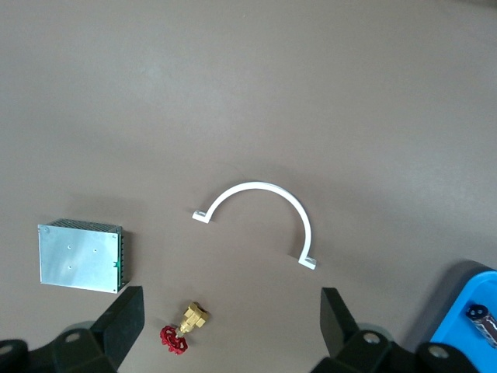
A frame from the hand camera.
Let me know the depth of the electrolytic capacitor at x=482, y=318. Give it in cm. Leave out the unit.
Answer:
43.1
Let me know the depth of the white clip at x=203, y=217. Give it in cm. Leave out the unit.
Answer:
44.9
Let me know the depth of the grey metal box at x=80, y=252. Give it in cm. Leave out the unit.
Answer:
46.2
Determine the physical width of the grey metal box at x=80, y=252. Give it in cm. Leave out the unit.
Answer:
13.3
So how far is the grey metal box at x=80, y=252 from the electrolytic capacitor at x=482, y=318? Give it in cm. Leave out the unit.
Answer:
60.5
